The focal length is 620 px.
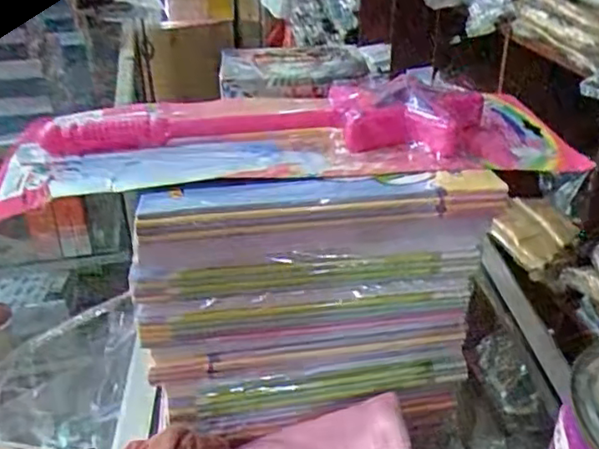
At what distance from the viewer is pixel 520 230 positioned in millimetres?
901

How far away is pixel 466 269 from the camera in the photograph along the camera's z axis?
1.259 feet

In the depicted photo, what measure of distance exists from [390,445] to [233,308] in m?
0.128

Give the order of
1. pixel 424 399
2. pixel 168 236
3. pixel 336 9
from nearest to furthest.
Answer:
pixel 168 236 < pixel 424 399 < pixel 336 9

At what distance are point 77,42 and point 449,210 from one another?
0.988m

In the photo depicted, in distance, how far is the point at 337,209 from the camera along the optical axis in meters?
0.347

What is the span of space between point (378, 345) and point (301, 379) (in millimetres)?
59

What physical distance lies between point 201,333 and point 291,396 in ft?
0.291

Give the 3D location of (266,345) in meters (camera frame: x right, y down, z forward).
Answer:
(-0.021, 0.078, 0.400)

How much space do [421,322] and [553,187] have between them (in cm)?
67.7

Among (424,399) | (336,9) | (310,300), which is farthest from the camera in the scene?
(336,9)

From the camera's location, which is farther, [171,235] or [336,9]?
[336,9]

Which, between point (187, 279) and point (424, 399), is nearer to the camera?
point (187, 279)

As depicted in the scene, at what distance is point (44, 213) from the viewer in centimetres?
94.8

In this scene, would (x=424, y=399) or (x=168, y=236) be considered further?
(x=424, y=399)

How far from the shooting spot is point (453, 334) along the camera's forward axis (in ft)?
1.372

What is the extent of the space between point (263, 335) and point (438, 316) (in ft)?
0.378

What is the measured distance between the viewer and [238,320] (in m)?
0.388

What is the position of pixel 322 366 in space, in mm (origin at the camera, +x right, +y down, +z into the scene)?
(16, 96, 417)

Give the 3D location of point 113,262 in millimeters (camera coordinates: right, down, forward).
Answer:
(-291, 59, 986)

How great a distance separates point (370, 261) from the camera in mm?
376

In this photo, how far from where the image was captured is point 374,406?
398 mm

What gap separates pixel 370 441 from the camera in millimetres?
384
